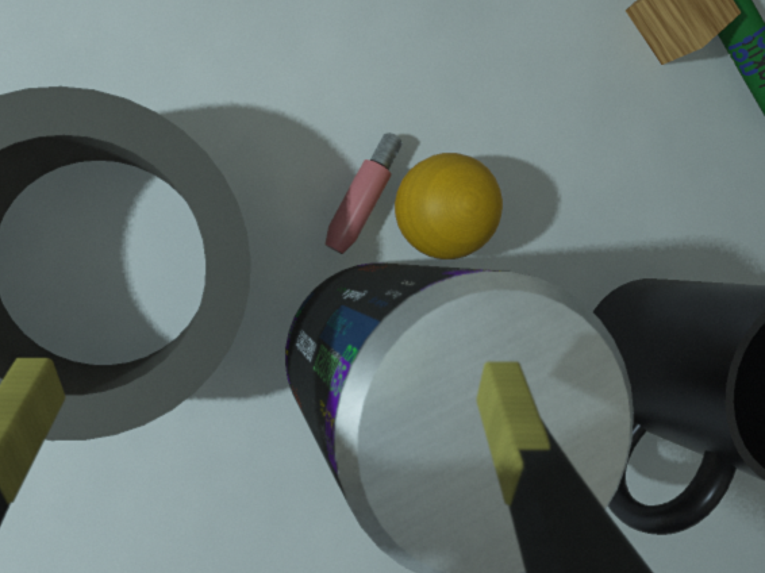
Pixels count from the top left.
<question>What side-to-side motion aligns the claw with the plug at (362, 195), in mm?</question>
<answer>From here, 24 millimetres to the right.</answer>
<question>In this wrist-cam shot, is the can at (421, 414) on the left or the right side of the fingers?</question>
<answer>For the can at (421, 414), it's right.</answer>
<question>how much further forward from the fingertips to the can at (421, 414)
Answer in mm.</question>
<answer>9 millimetres ahead.</answer>
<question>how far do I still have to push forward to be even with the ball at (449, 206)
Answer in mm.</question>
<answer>101 millimetres along the approach axis.</answer>
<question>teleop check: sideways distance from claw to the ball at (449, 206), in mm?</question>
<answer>Best guess: 52 millimetres to the right.</answer>
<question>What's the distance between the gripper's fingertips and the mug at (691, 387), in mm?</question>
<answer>About 159 millimetres straight-line.</answer>
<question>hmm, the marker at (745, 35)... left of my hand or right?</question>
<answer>Pretty sure it's right.</answer>
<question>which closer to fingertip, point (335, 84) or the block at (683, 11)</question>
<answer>The nearer one: point (335, 84).</answer>
